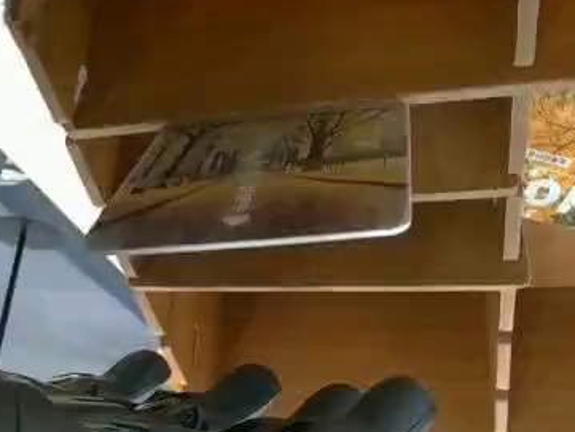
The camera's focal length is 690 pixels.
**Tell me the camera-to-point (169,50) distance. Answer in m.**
The z-distance from the camera to point (169,50) is 0.159 meters.

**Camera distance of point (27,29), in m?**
From the viewpoint of this photo, point (27,29) is 0.141 meters away.

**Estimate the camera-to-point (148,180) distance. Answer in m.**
Looking through the camera, point (148,180) is about 0.129 meters away.

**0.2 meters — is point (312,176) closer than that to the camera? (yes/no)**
yes

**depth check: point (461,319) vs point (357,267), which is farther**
In this photo, of point (461,319) and point (357,267), the more distant one is point (461,319).

